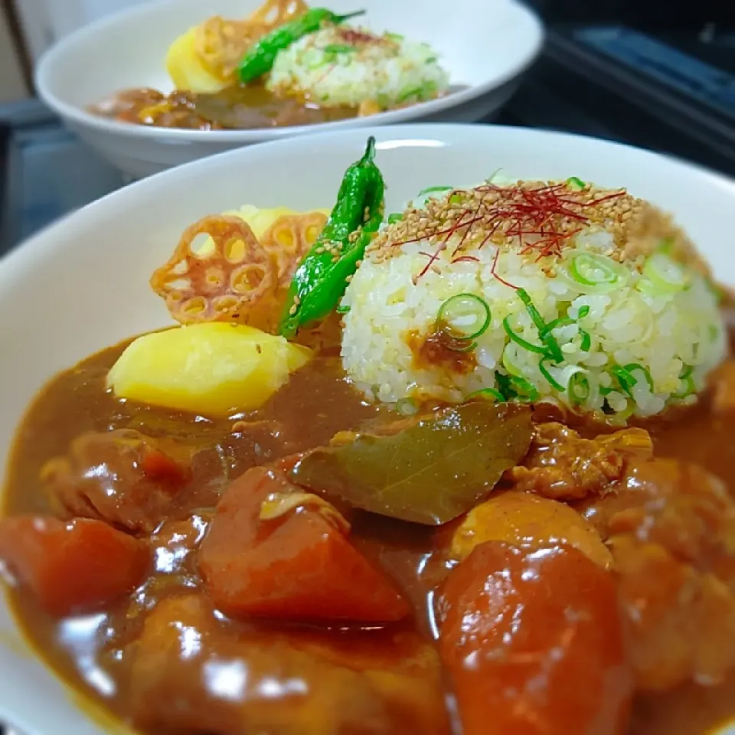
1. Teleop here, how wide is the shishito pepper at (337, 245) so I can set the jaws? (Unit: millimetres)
14 mm
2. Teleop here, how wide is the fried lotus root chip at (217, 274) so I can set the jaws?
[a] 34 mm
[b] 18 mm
a
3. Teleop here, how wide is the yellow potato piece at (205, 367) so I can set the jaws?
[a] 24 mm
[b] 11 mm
a
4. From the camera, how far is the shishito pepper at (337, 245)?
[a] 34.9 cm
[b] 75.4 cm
a
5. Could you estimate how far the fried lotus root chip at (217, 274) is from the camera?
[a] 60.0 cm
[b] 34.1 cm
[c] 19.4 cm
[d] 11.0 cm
b
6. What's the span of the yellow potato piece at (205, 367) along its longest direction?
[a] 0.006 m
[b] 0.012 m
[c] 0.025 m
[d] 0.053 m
d
